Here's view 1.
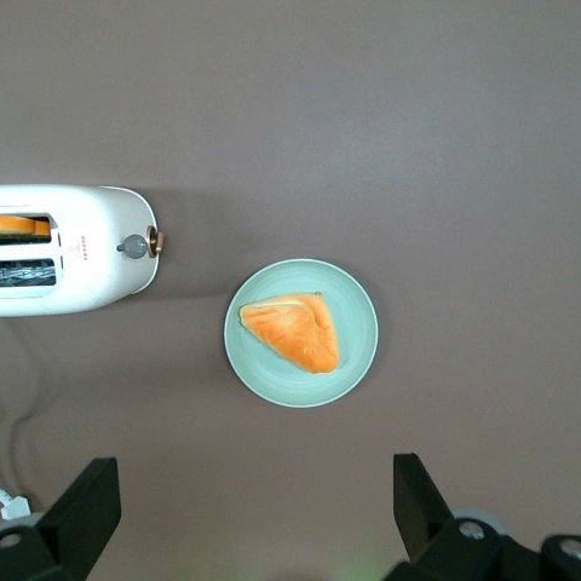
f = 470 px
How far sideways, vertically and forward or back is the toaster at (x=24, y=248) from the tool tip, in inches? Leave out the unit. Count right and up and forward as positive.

[-9.9, 2.2, 12.1]

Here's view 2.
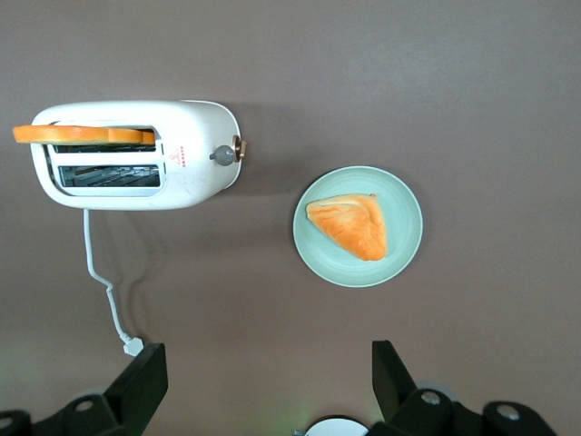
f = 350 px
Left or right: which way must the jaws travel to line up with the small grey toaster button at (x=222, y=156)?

left

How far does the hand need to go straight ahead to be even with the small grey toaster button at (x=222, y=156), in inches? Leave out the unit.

10.6

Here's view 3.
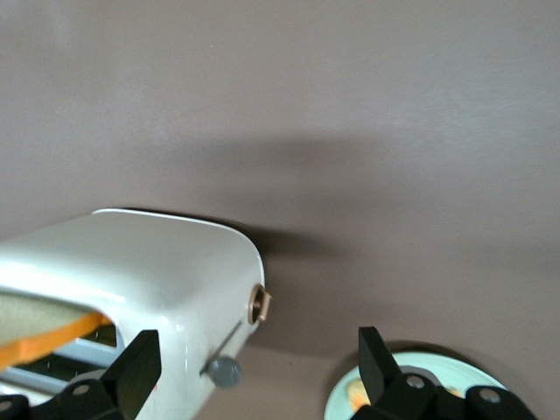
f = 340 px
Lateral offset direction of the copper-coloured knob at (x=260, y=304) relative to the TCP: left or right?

left

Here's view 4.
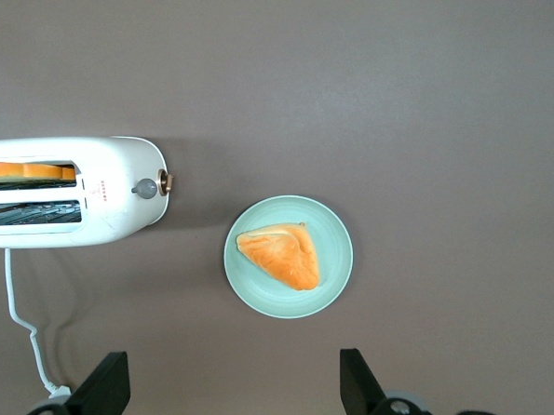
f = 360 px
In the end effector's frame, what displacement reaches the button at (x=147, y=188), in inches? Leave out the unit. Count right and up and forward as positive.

[-4.8, 2.4, 10.8]

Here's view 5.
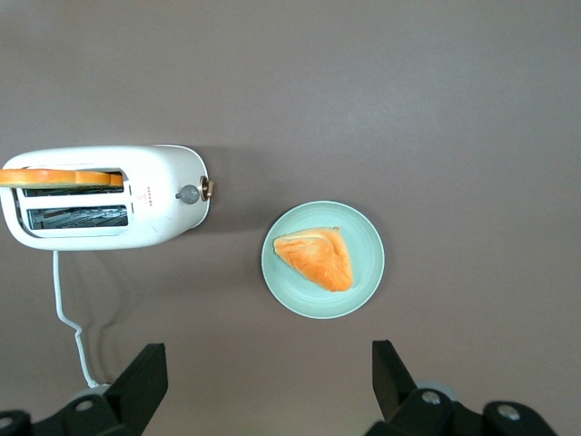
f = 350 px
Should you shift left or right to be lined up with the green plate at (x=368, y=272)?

right

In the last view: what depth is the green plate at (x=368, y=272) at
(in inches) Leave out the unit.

22.9

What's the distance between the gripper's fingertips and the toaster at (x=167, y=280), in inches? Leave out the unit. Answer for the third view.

4.4

